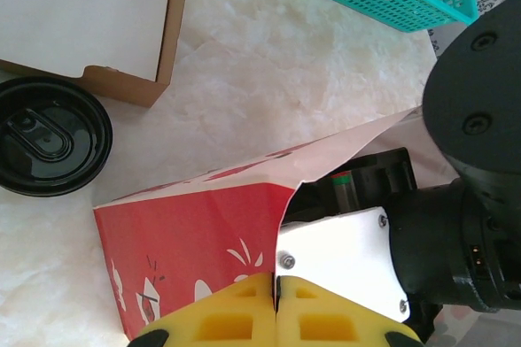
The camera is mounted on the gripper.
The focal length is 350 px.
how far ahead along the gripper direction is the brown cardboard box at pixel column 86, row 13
Measured along the approach axis, the fingertips are short of the brown cardboard box at pixel column 86, row 13 by 26.3cm.

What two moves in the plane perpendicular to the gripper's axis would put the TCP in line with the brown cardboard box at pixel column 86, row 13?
The in-plane displacement from the gripper axis to the brown cardboard box at pixel column 86, row 13 amounts to 16.9cm left and 6.0cm up.

